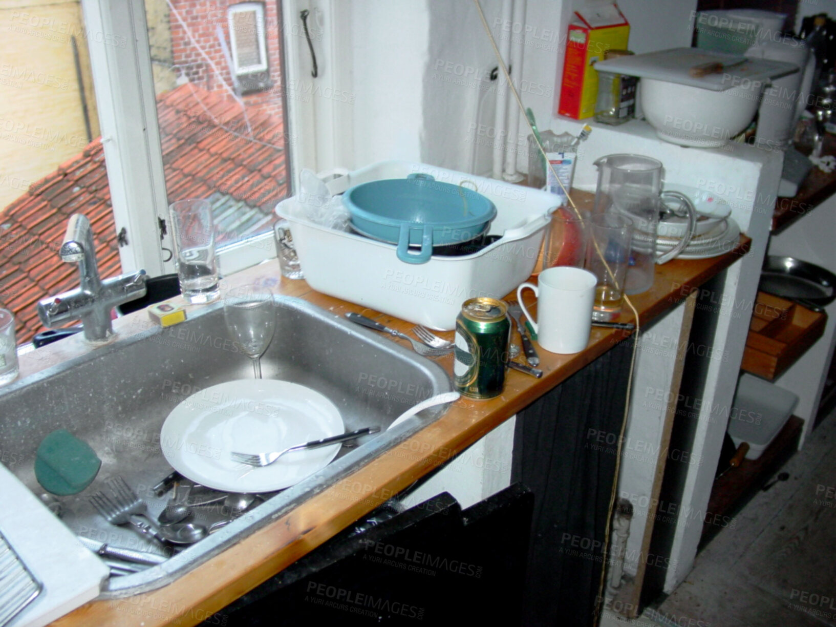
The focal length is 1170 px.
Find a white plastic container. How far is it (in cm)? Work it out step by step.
Location: (434, 277)
Edges: (301, 262), (542, 242)
Apparent size = √((542 - 301)² + (262 - 242)²) = 242 px
Actual size ≈ 35.6 cm
Distance from the camera = focal length × actual size / apparent size = 1170 × 35.6 / 242 = 172.1 cm
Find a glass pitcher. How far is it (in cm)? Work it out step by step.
Location: (641, 208)
Edges: (624, 154), (649, 287)
Apparent size = √((649 - 624)² + (287 - 154)²) = 135 px
Actual size ≈ 22.9 cm
Distance from the camera = focal length × actual size / apparent size = 1170 × 22.9 / 135 = 198.5 cm
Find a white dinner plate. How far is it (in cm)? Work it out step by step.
Location: (250, 432)
Edges: (159, 442), (343, 425)
Apparent size = √((343 - 159)² + (442 - 425)²) = 185 px
Actual size ≈ 26.6 cm
Distance from the camera = focal length × actual size / apparent size = 1170 × 26.6 / 185 = 168.2 cm
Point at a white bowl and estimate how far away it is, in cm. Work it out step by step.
Location: (699, 111)
Edges: (642, 108), (756, 110)
Apparent size = √((756 - 642)² + (110 - 108)²) = 114 px
Actual size ≈ 19.6 cm
Distance from the camera = focal length × actual size / apparent size = 1170 × 19.6 / 114 = 201.2 cm
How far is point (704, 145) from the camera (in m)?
2.046
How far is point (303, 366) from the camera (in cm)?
182.7
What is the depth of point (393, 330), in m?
1.714
